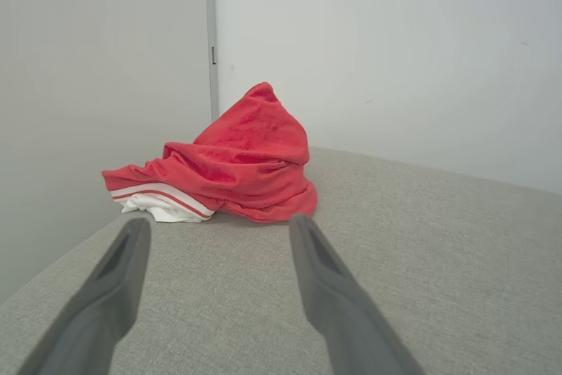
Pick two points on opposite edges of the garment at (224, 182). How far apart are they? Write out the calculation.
Actual size ≈ 18.2 cm
Edge pixels: (157, 220), (306, 137)
Size in the image = √((306 − 157)² + (220 − 137)²) = 171 px
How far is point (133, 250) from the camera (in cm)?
9.1
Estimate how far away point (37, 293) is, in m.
0.321
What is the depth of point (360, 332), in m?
0.067
